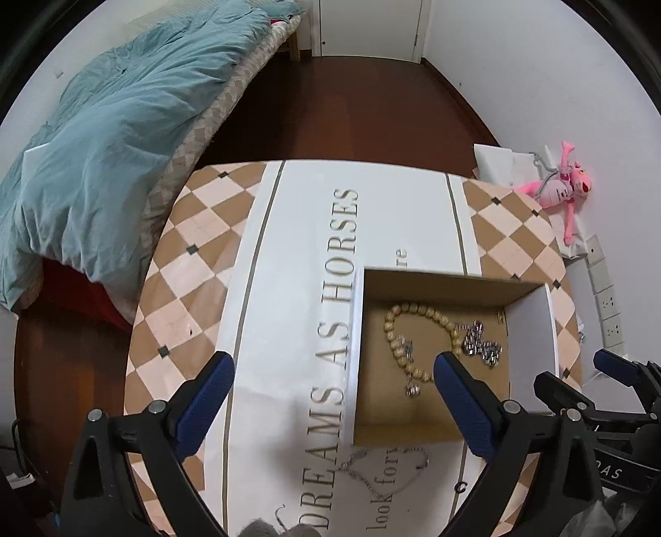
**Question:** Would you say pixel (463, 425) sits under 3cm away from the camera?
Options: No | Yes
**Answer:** No

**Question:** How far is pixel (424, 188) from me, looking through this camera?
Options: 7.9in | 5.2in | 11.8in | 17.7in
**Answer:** 11.8in

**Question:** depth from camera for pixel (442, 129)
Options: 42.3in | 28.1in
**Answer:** 42.3in

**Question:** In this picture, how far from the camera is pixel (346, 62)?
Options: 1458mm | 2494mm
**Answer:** 1458mm

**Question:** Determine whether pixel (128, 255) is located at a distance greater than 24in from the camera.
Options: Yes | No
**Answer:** No

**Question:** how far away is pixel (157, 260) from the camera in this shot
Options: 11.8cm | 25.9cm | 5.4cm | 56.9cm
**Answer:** 25.9cm

